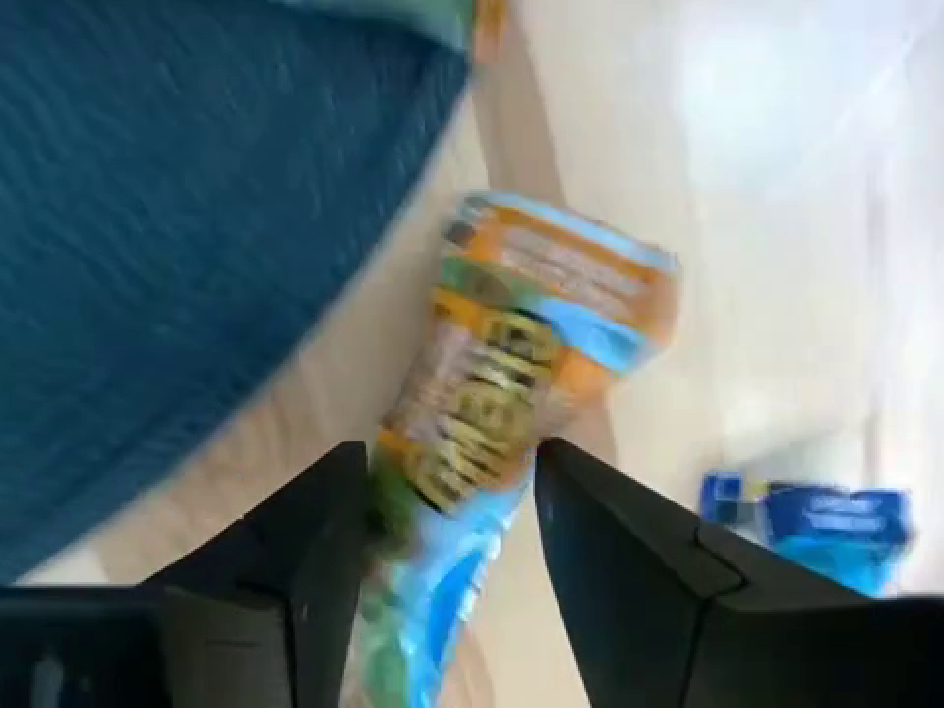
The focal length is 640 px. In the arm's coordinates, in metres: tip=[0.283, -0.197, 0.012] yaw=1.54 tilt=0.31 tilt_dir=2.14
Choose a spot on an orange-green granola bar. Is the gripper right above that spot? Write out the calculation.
Orange-green granola bar: at (522, 384)
Spot straight below the gripper: (457, 471)
Gap right in the picture ≈ 0.006 m
Gap up in the picture ≈ 0.017 m
Picture right, in the arm's axes = (cos(yaw), sin(yaw)) = (cos(1.54), sin(1.54)) = (0.031, 1.000)
Picture up, in the arm's axes = (-sin(yaw), cos(yaw)) = (-1.000, 0.031)
Move = gap right · picture right + gap up · picture up = 0.006 · (0.031, 1.000) + 0.017 · (-1.000, 0.031) = (-0.017, 0.007) m
New position = tip + move = (0.283, -0.197) + (-0.017, 0.007) = (0.266, -0.190) m
Distance to move = √((-0.017)² + 0.007²) = 0.018 m
Lined up (within 0.02 m)? 0.018 < 0.02, so yes
